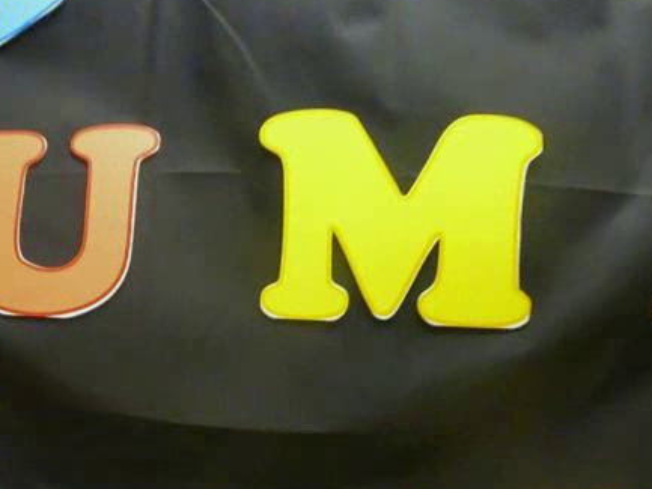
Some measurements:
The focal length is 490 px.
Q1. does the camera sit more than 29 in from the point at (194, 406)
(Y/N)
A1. N

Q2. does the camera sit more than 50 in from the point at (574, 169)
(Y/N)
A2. N

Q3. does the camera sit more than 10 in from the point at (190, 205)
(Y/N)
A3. Y

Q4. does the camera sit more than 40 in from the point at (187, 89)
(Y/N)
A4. N

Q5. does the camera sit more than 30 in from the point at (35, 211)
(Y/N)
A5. N

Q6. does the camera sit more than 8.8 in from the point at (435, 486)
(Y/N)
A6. Y

